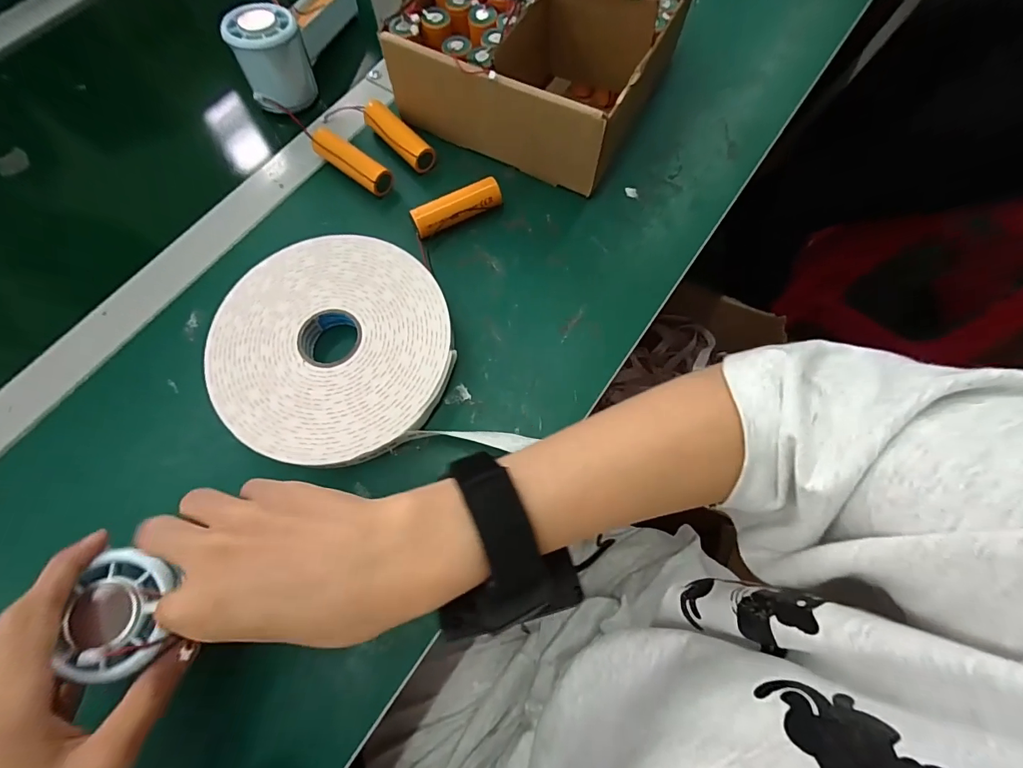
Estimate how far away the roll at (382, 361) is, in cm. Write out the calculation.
Endpoints: (203, 353), (456, 353)
Actual size ≈ 17.5 cm
Size in the image = 456 - 203 = 253 px
Focal length ≈ 440 px
Depth = focal length * actual size / size in the image = 440 * 17.5 / 253 = 30.4 cm
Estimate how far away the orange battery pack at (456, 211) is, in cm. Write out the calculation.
Endpoints: (414, 225), (500, 188)
Actual size ≈ 7.3 cm
Size in the image = sqrt((500 - 414)^2 + (225 - 188)^2) = 94 px
Depth = focal length * actual size / size in the image = 440 * 7.3 / 94 = 34.2 cm
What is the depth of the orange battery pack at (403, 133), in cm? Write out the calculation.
Endpoints: (365, 104), (432, 167)
Actual size ≈ 7.7 cm
Size in the image = sqrt((432 - 365)^2 + (167 - 104)^2) = 92 px
Depth = focal length * actual size / size in the image = 440 * 7.7 / 92 = 36.8 cm
